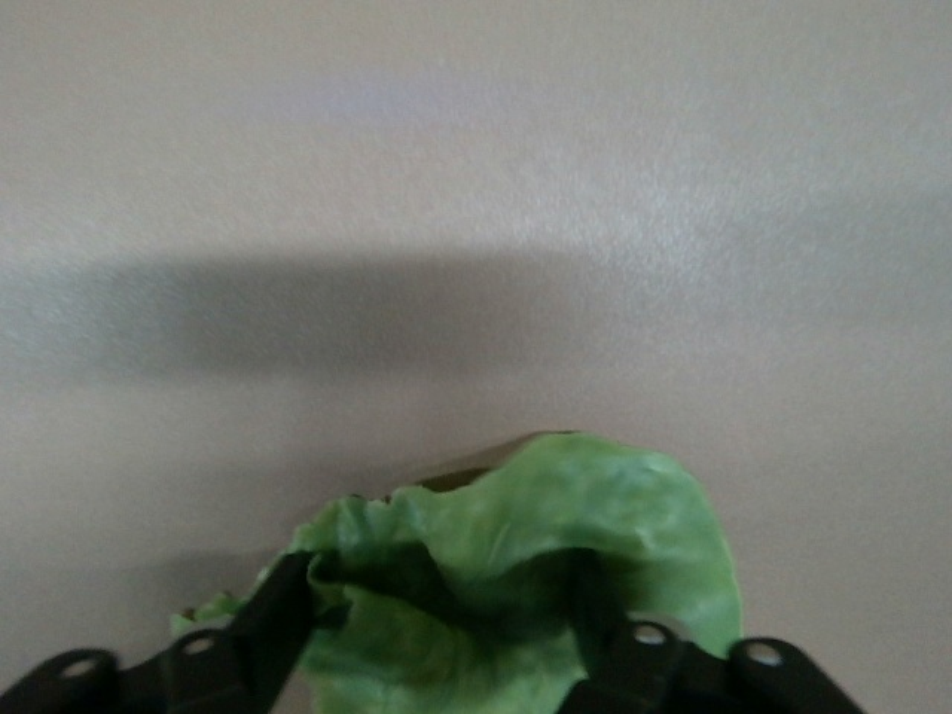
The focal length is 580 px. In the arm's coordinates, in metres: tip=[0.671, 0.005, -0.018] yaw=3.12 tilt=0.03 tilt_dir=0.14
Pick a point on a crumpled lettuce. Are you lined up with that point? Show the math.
Crumpled lettuce: pixel (521, 565)
Spot straight below the gripper: (441, 568)
Gap right in the picture ≈ 0.021 m
Gap up in the picture ≈ 0.019 m
Picture right, in the arm's axes = (cos(yaw), sin(yaw)) = (cos(3.12), sin(3.12)) = (-1.000, 0.022)
Picture up, in the arm's axes = (-sin(yaw), cos(yaw)) = (-0.022, -1.000)
Move = gap right × picture right + gap up × picture up = 0.021 × (-1.000, 0.022) + 0.019 × (-0.022, -1.000) = (-0.021, -0.019) m
Goal = tip + move = (0.671, 0.005) + (-0.021, -0.019) = (0.650, -0.014) m
Distance to move = √((-0.021)² + (-0.019)²) = 0.028 m
Lined up (within 0.02 m)? 0.028 ≥ 0.02, so no
